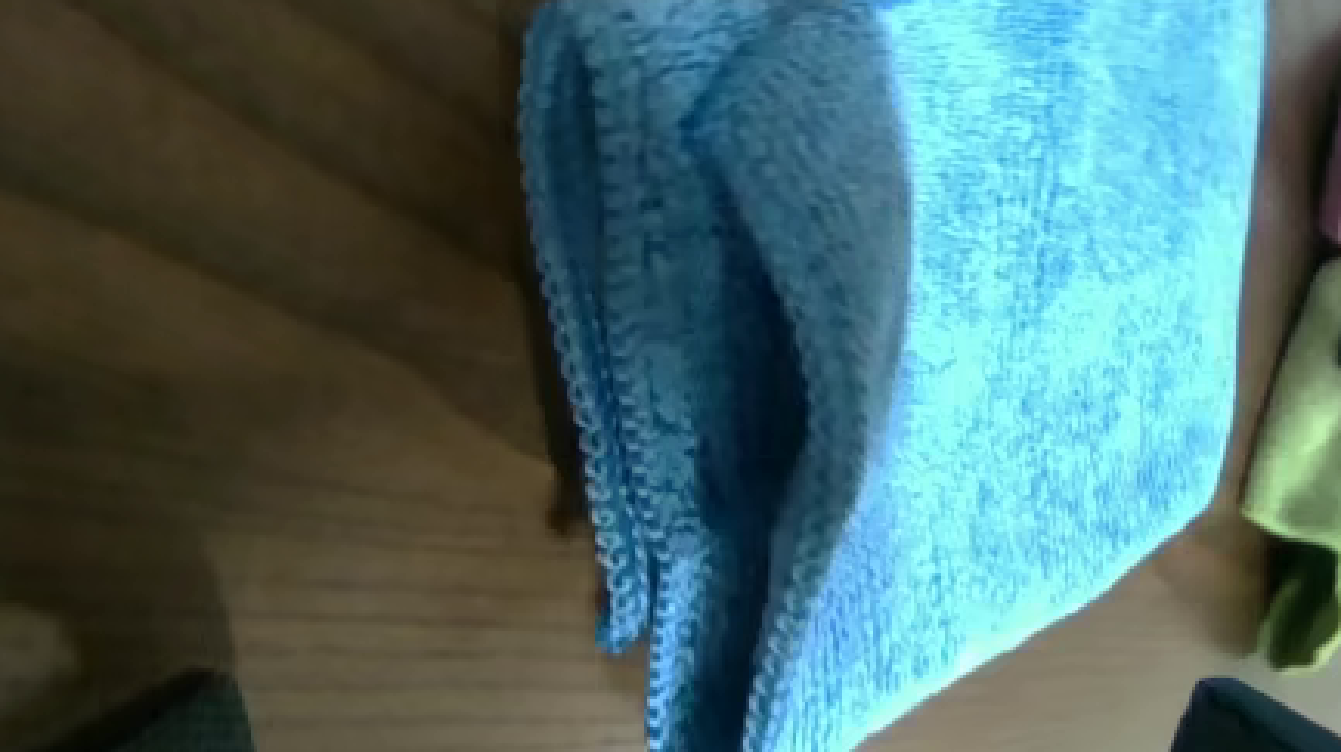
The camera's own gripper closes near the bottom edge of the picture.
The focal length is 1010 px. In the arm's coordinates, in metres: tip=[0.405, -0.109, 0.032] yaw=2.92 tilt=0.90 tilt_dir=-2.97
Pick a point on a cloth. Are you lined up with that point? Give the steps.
Cloth: at (943, 338)
Spot straight below the gripper: (427, 607)
Offset right in the picture ≈ 0.062 m
Offset up in the picture ≈ 0.031 m
Picture right, in the arm's axes = (cos(yaw), sin(yaw)) = (cos(2.92), sin(2.92)) = (-0.976, 0.220)
Picture up, in the arm's axes = (-sin(yaw), cos(yaw)) = (-0.220, -0.976)
Move = offset right × picture right + offset up × picture up = 0.062 × (-0.976, 0.220) + 0.031 × (-0.220, -0.976) = (-0.067, -0.017) m
Target = tip + move = (0.405, -0.109) + (-0.067, -0.017) = (0.338, -0.126) m
Length of the move = √((-0.067)² + (-0.017)²) = 0.069 m
Lined up (within 0.02 m)? 0.069 ≥ 0.02, so no
